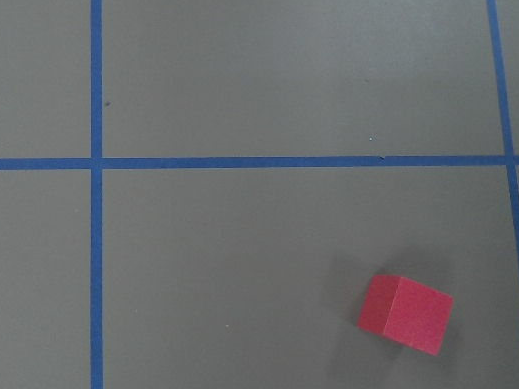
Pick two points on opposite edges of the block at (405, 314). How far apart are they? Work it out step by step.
True size ~ 5.1 cm
Opposite edges: (396, 340), (417, 282)
Size in pixels = sqrt((417 - 396)**2 + (340 - 282)**2) = 62 px
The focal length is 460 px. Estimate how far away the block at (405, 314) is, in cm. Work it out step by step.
Depth = focal length * true size / size in pixels = 460 * 5.1 / 62 = 37.8 cm
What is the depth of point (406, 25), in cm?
46.9
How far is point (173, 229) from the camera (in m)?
0.418
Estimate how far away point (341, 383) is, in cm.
41.7
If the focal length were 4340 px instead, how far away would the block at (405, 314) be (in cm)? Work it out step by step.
Depth = focal length * true size / size in pixels = 4340 * 5.1 / 62 = 357.0 cm
